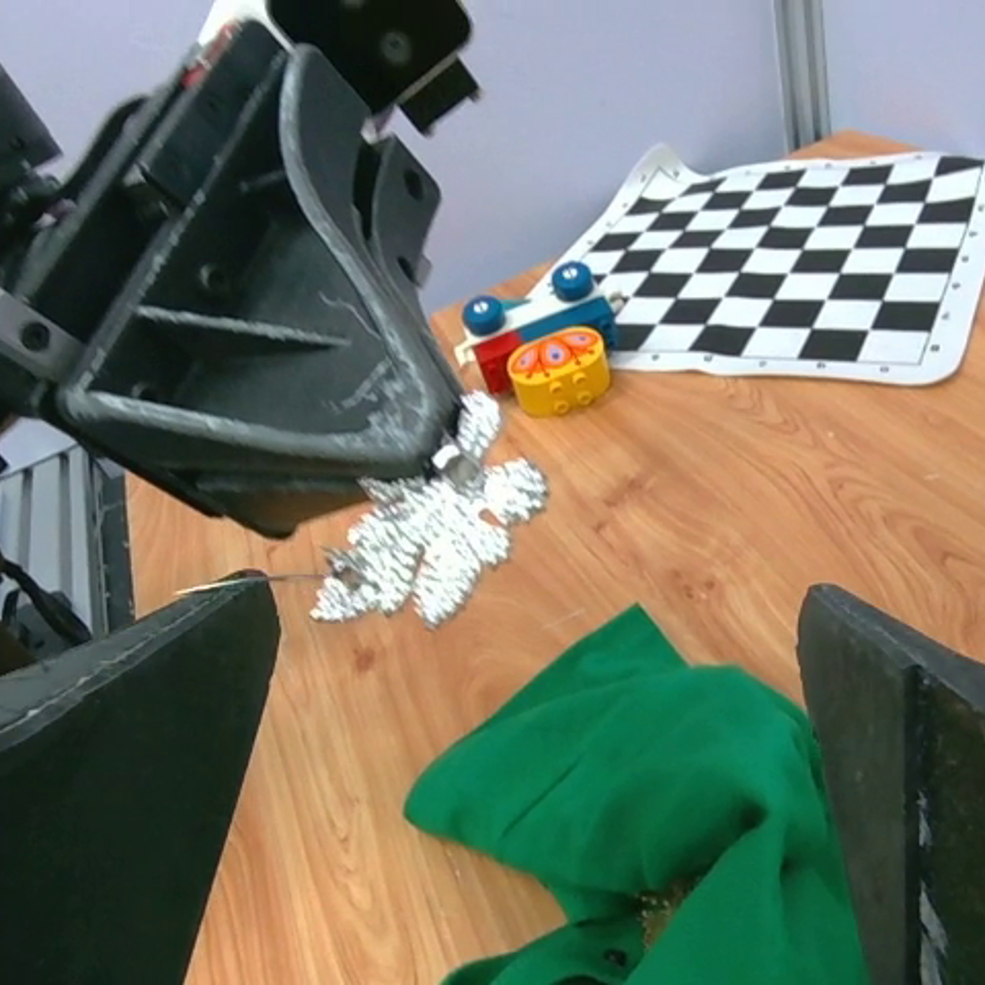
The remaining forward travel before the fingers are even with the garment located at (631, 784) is 15 mm.
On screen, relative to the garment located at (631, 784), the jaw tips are higher.
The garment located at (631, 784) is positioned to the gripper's right.
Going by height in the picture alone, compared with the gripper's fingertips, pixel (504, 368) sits higher.
